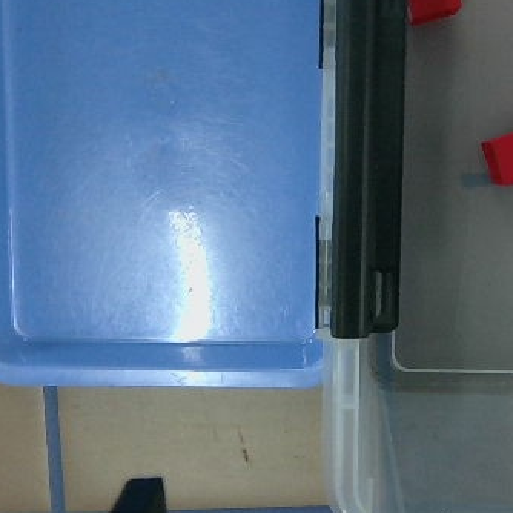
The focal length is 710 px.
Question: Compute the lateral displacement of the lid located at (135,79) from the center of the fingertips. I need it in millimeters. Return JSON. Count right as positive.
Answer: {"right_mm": -147}

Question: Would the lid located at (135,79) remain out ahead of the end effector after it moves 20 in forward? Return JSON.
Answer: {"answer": false}

